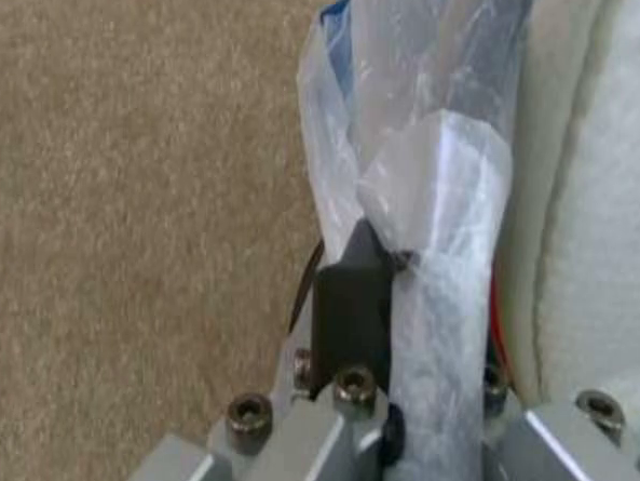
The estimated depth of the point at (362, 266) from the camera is 11.7 cm.
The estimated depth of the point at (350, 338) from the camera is 11.3 cm.
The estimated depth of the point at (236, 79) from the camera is 40.0 cm.
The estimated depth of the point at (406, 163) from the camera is 12.5 cm.
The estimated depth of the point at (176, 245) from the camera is 36.8 cm.
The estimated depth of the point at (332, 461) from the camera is 8.5 cm.
